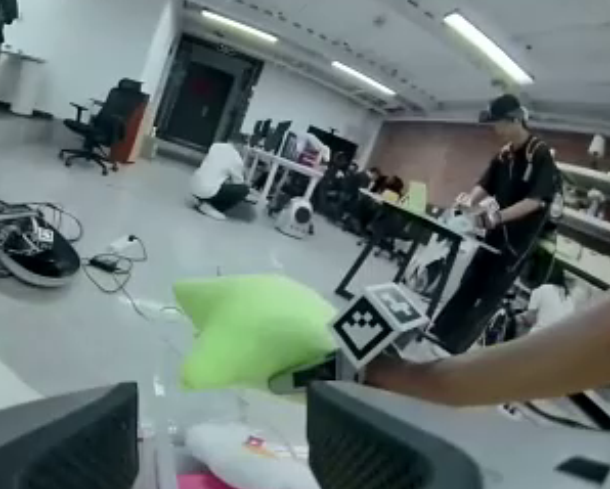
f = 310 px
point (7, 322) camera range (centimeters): 67
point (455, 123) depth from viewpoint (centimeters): 550
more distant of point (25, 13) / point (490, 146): point (490, 146)
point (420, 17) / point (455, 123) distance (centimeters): 276
